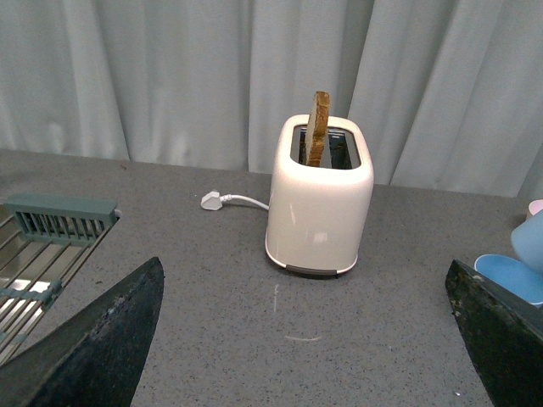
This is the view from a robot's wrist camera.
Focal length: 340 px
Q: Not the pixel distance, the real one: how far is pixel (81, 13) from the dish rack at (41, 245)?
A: Roughly 0.415 metres in a straight line.
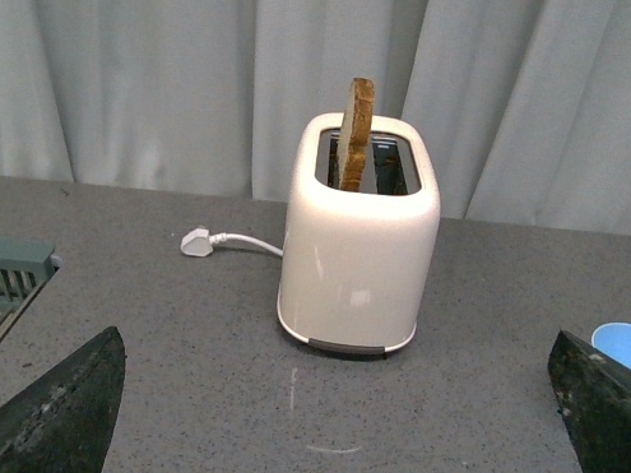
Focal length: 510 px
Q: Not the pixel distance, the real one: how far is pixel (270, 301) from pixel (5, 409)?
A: Roughly 0.481 metres in a straight line.
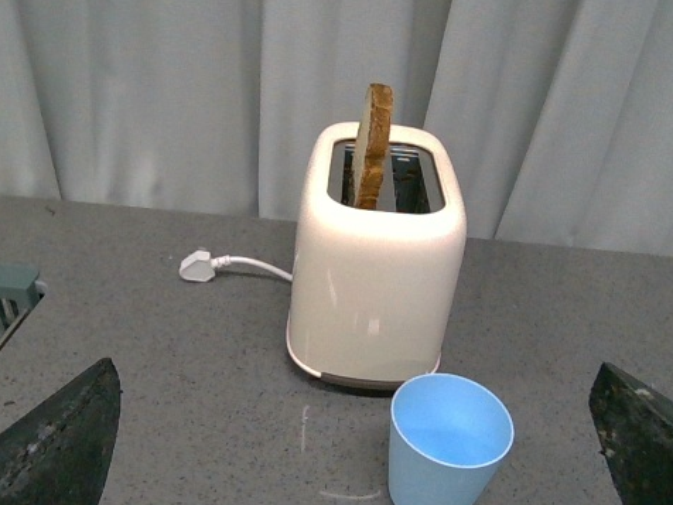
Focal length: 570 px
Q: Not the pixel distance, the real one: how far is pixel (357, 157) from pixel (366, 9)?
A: Roughly 0.219 metres in a straight line.
